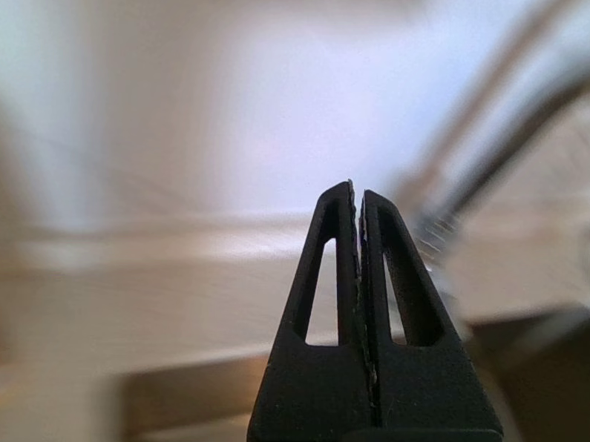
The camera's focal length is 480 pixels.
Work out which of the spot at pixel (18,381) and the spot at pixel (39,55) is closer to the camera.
the spot at pixel (39,55)
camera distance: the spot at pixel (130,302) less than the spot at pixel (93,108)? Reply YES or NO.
NO
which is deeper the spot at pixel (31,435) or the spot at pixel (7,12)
the spot at pixel (31,435)
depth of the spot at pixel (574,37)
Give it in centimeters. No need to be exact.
32 centimetres
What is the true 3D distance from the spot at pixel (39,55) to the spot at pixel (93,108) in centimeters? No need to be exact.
4 centimetres
